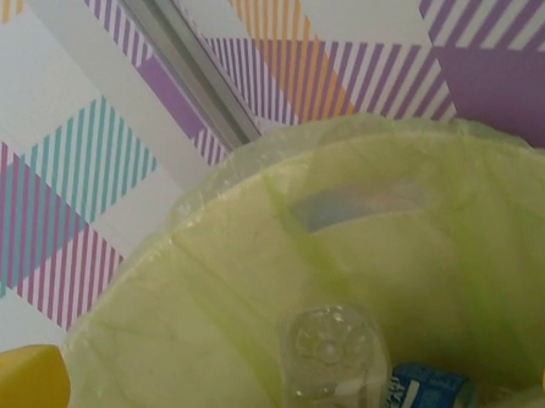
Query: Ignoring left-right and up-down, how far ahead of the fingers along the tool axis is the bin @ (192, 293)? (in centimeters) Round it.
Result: around 16 cm
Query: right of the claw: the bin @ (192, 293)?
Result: no
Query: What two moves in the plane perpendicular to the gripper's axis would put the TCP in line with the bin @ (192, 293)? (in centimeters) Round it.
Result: 7 cm to the left, 12 cm down
